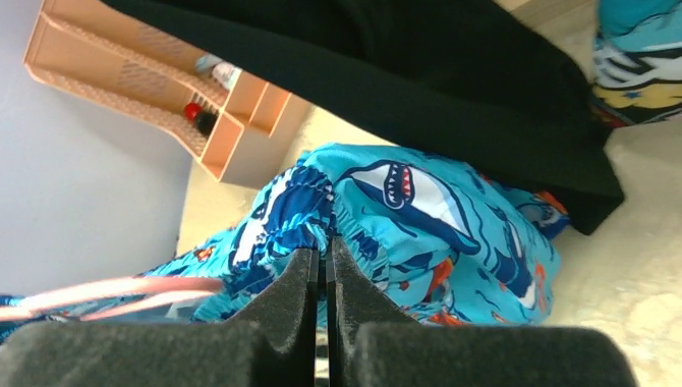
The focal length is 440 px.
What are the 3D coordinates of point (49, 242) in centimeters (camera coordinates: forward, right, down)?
(69.0, -47.0, 7.9)

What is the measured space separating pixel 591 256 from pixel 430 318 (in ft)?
0.79

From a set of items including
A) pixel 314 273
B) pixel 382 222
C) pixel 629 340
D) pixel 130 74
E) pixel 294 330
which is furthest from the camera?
pixel 130 74

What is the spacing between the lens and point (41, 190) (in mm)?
677

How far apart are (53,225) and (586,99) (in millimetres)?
753

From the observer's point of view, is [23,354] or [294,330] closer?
[23,354]

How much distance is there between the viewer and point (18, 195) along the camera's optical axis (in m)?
0.66

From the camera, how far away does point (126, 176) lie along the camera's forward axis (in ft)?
2.54

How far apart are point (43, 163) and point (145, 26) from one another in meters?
0.27

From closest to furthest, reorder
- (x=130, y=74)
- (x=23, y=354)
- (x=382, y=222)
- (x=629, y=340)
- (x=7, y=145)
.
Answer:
(x=23, y=354) < (x=382, y=222) < (x=629, y=340) < (x=7, y=145) < (x=130, y=74)

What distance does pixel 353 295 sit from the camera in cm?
9.4

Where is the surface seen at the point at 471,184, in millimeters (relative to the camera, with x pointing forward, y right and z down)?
(220, 64, -4)

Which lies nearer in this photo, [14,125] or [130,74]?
[14,125]

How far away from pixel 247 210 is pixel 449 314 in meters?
0.51

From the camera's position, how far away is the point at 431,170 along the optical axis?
0.648ft

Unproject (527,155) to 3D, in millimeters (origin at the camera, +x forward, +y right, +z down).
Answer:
(281, 117, -24)

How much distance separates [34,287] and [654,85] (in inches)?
32.31

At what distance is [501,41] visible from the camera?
1.245 feet

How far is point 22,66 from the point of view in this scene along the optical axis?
64.7 cm

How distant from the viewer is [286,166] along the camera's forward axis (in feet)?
2.10

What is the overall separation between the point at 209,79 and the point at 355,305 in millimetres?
769

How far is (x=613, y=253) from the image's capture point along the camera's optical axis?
14.52 inches

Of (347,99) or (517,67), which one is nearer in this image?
(347,99)
